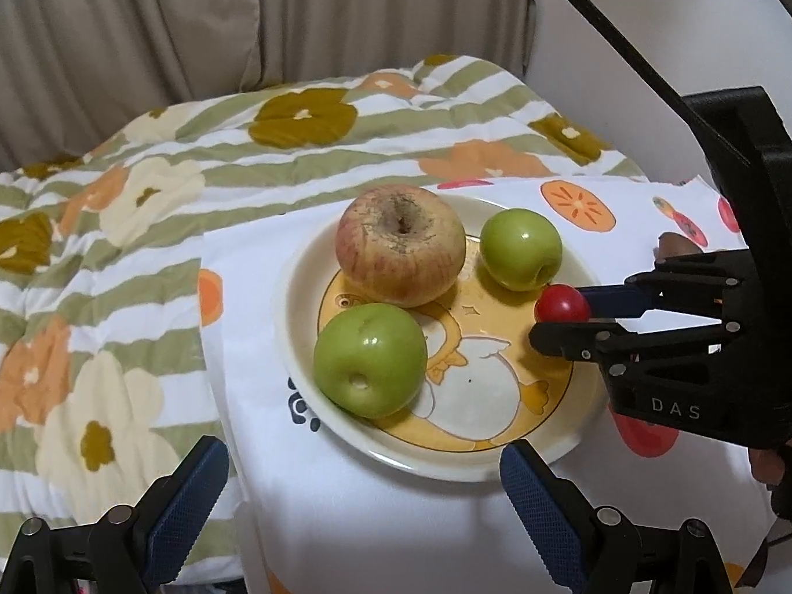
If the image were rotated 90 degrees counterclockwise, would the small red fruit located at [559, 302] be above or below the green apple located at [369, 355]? above
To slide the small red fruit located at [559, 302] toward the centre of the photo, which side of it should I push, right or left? right
